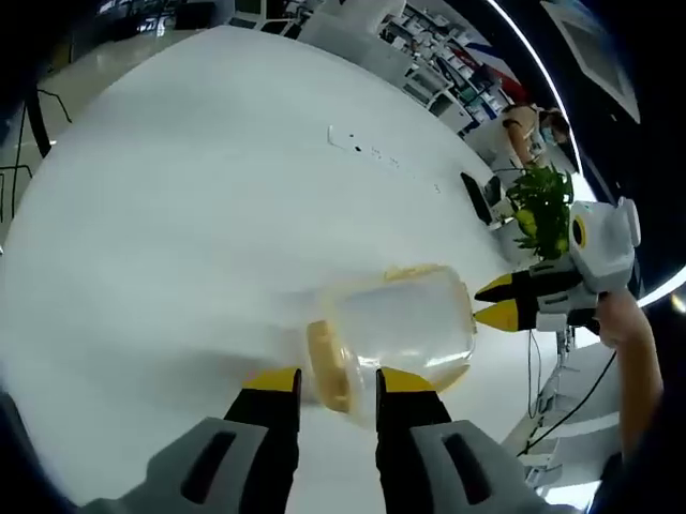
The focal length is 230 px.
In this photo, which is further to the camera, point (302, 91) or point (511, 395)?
point (511, 395)

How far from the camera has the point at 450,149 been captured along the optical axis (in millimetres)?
655

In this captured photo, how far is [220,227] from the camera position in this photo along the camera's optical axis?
190 millimetres

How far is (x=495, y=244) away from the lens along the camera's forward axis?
549 mm

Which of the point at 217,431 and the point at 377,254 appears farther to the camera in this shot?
the point at 377,254

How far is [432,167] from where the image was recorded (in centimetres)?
48.0

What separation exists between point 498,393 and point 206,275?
1.819ft

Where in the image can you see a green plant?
[543, 209]

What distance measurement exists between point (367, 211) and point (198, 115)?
277 mm

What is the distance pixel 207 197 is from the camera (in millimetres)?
191

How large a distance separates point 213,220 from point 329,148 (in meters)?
0.206

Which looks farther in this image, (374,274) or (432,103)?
(432,103)

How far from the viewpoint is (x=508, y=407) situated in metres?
0.350

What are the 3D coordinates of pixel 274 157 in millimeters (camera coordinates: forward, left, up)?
(251, 80, 133)

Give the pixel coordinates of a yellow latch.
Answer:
[328,366]

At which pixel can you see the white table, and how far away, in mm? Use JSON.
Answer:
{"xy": [193, 214], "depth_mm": 179}

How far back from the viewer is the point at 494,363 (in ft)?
1.165

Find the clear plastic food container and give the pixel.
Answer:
[402, 321]

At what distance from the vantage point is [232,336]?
0.165 metres

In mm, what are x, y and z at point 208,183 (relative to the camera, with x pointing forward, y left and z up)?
(196, 136, 85)

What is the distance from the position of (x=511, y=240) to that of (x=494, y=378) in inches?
16.27
